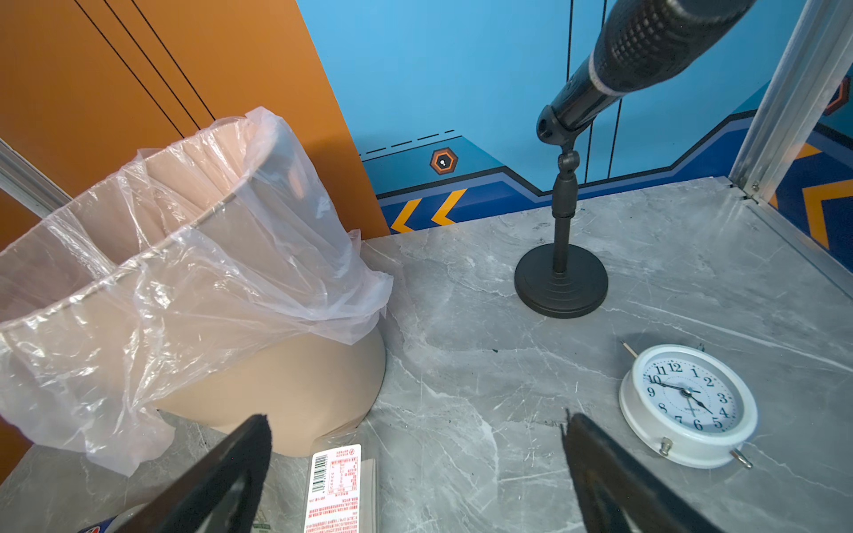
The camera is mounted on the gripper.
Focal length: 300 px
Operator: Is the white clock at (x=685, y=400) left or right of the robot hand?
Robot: Confirmed: right.
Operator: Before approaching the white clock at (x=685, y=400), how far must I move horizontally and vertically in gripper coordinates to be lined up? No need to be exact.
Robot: It's 23 centimetres right and 13 centimetres down.
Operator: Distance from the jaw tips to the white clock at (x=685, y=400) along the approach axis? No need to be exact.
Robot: Roughly 11 centimetres.
